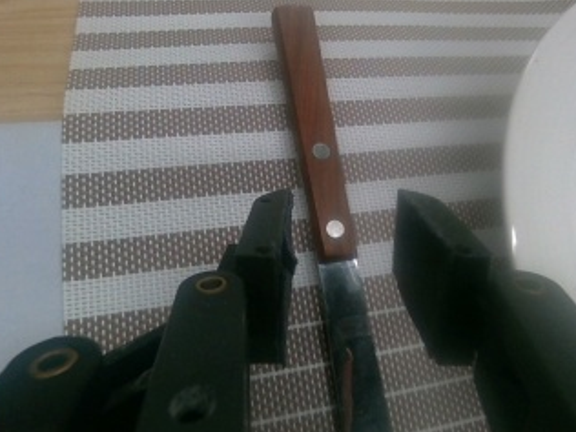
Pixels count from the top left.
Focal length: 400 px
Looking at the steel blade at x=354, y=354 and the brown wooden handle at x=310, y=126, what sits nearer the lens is the steel blade.
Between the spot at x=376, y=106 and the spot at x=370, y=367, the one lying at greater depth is the spot at x=376, y=106.
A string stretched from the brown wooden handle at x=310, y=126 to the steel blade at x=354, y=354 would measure 78 millimetres.
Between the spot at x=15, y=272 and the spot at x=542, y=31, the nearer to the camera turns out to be the spot at x=15, y=272.
